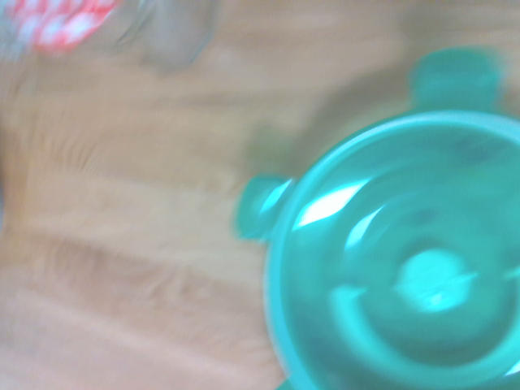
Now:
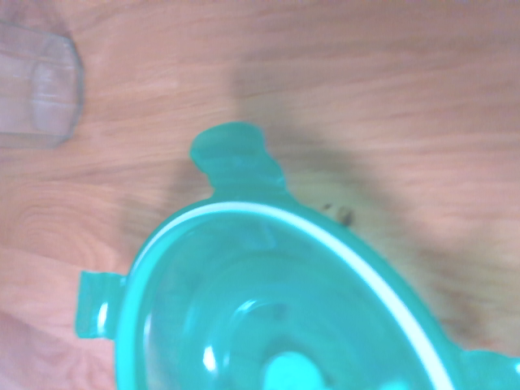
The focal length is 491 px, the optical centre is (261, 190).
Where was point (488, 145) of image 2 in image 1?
out of view
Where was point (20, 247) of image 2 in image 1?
[99, 173]
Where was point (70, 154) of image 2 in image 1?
[184, 82]
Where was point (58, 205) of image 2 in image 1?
[161, 131]
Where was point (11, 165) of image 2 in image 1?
[96, 92]
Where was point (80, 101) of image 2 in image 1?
[206, 31]
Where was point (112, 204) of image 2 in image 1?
[236, 129]
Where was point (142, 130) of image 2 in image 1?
[284, 60]
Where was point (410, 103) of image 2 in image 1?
out of view
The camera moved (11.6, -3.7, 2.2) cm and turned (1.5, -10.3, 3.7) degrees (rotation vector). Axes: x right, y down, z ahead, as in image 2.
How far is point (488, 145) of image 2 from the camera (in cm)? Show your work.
Same point in image 1: out of view, so can't triangulate
Depth ~ 14.2 cm
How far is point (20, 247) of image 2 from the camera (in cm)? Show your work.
Same point in image 1: (99, 173)
Lens distortion: small
With the camera's turn undone = (99, 173) rotated by (-1.5, 10.3, -3.7) degrees = (192, 194)
Parallax in x = 192 - 20 = 172 px
Pixels from centre = 192 - 261 = -69 px
Depth = (focal length * move right - pixels from centre * move ahead) / parallax = (491 * 11.6 - (-69) * 2.2) / 172 = (5695.6 - (-151.8)) / 172 = 5847.4 / 172 = 34.0 cm
